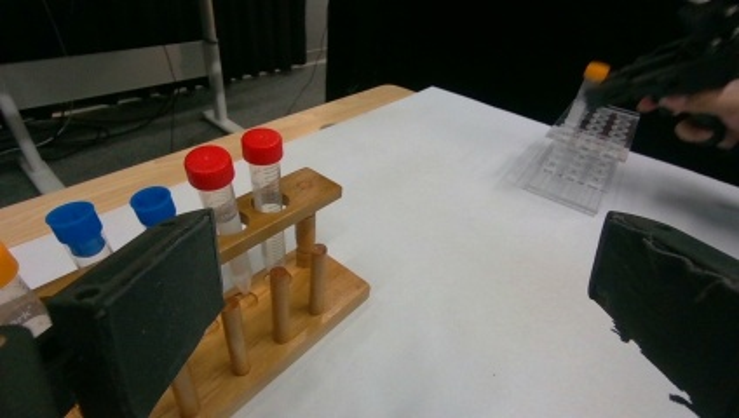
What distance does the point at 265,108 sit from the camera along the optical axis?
2088 mm

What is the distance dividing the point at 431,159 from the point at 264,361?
1.083ft

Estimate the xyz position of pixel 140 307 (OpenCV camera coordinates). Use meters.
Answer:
(-0.037, 0.016, 0.060)

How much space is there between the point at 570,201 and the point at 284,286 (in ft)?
1.14

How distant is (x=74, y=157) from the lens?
151.6cm

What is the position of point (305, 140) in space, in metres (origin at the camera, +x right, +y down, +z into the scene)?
(-0.081, -0.089, 0.485)

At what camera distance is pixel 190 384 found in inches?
7.20

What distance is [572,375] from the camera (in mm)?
250

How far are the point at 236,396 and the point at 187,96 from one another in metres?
2.22

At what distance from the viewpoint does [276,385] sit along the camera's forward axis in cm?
22.5

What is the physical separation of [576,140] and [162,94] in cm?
220.5

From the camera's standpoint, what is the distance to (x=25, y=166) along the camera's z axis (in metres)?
1.39

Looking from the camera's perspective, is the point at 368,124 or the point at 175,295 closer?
the point at 175,295

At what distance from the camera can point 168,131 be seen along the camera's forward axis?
5.798 ft

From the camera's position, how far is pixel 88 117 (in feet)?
5.87

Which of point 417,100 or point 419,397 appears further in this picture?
point 417,100

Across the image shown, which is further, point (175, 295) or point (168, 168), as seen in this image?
point (168, 168)
